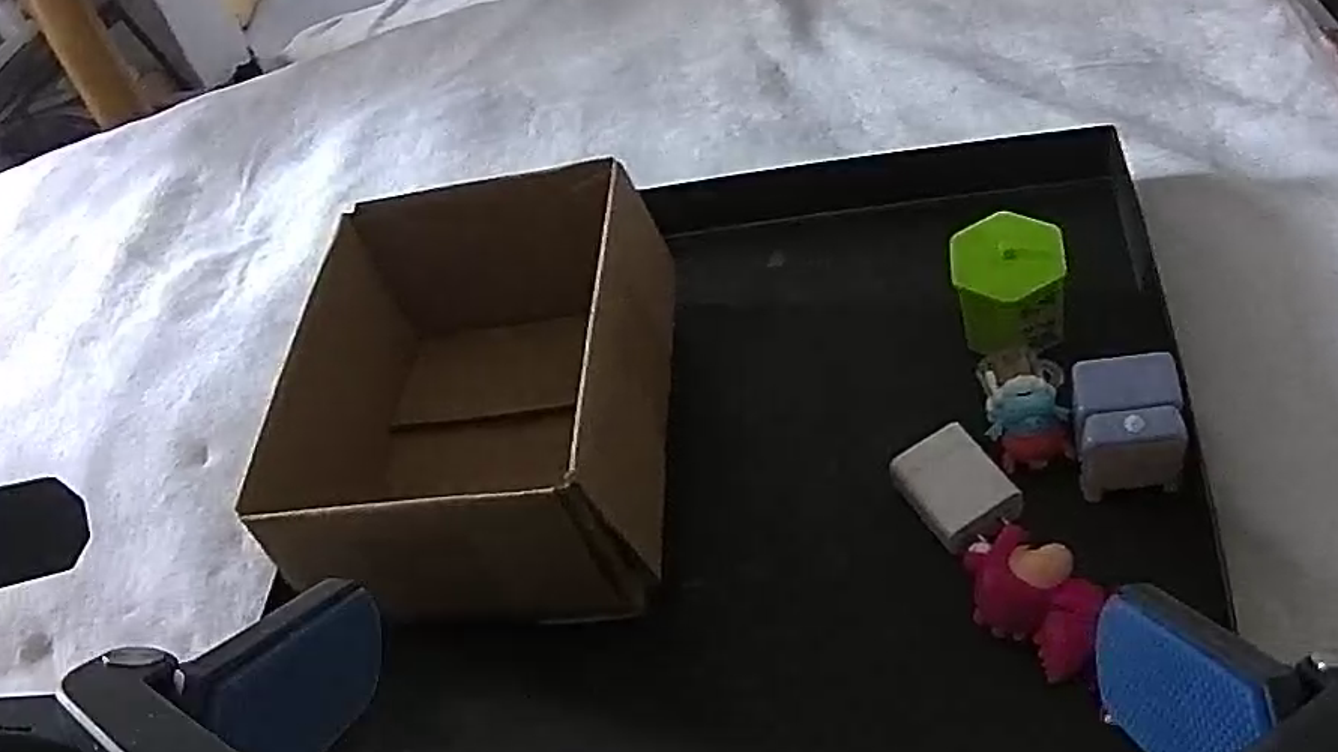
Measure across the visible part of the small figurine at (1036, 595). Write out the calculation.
Actual size ≈ 3.7 cm
Endpoints: (1004, 636), (1071, 554)
Size in pixels = √((1071 - 1004)² + (636 - 554)²) = 106 px
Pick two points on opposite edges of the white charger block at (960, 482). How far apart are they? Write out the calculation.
Actual size ≈ 3.6 cm
Endpoints: (919, 516), (990, 458)
Size in pixels = √((990 - 919)² + (516 - 458)²) = 92 px
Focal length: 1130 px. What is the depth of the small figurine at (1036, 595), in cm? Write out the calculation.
Distance = focal length × actual size / size in pixels = 1130 × 3.7 / 106 = 39.4 cm
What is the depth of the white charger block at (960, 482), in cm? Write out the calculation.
Distance = focal length × actual size / size in pixels = 1130 × 3.6 / 92 = 44.2 cm
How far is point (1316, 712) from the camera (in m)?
0.077
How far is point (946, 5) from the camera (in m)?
0.706
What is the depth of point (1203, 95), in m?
0.569
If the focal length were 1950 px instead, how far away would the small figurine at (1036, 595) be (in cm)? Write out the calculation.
Distance = focal length × actual size / size in pixels = 1950 × 3.7 / 106 = 68.1 cm
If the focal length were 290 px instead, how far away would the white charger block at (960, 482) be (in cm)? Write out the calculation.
Distance = focal length × actual size / size in pixels = 290 × 3.6 / 92 = 11.3 cm
